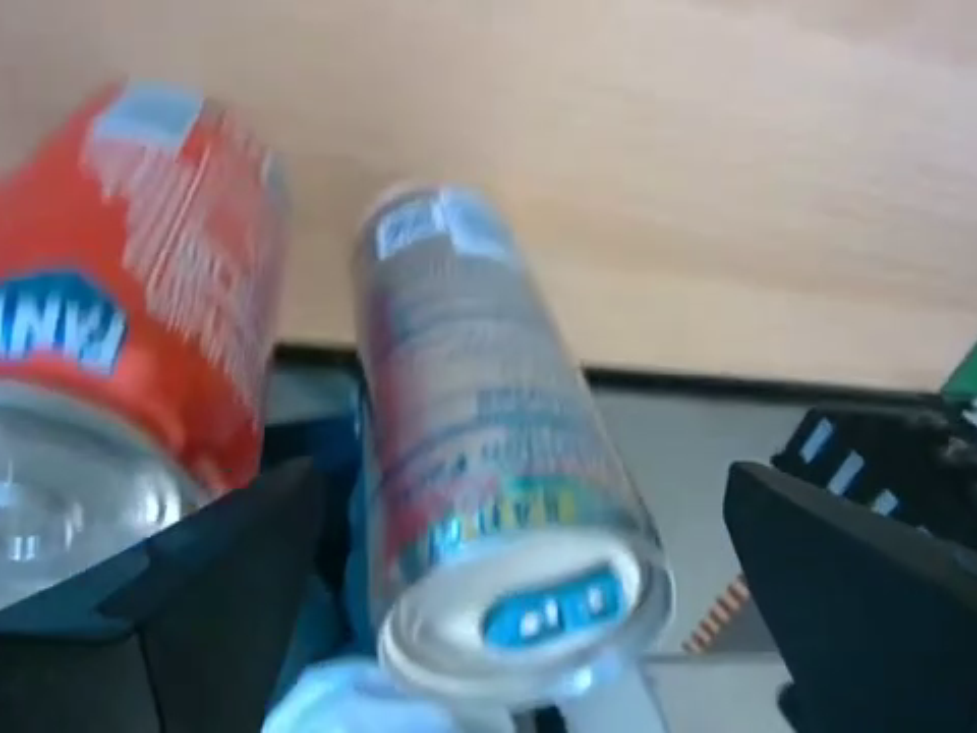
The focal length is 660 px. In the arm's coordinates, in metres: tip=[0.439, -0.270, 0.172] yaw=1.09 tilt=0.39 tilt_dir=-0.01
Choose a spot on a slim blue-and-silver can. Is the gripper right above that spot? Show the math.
Slim blue-and-silver can: pixel (491, 489)
Going straight down, the gripper lands at: (526, 488)
Error right in the picture ~ -0.007 m
Error up in the picture ~ 0.005 m
Picture right, in the arm's axes = (cos(yaw), sin(yaw)) = (cos(1.09), sin(1.09)) = (0.462, 0.887)
Picture up, in the arm's axes = (-sin(yaw), cos(yaw)) = (-0.887, 0.462)
Move = error right * picture right + error up * picture up = -0.007 * (0.462, 0.887) + 0.005 * (-0.887, 0.462) = (-0.008, -0.004) m
Goal = tip + move = (0.439, -0.270) + (-0.008, -0.004) = (0.431, -0.274) m
Distance to move = sqrt((-0.008)**2 + (-0.004)**2) = 0.009 m
Lined up (within 0.02 m)? 0.009 < 0.02, so yes
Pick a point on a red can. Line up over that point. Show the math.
Red can: pixel (43, 438)
Going straight down, the gripper lands at: (526, 488)
Error right in the picture ~ -0.069 m
Error up in the picture ~ 0.020 m
Picture right, in the arm's axes = (cos(yaw), sin(yaw)) = (cos(1.09), sin(1.09)) = (0.462, 0.887)
Picture up, in the arm's axes = (-sin(yaw), cos(yaw)) = (-0.887, 0.462)
Move = error right * picture right + error up * picture up = -0.069 * (0.462, 0.887) + 0.020 * (-0.887, 0.462) = (-0.050, -0.052) m
Goal = tip + move = (0.439, -0.270) + (-0.050, -0.052) = (0.389, -0.322) m
Distance to move = sqrt((-0.050)**2 + (-0.052)**2) = 0.072 m
Lined up to begin with (within 0.02 m)? 0.072 >= 0.02, so no
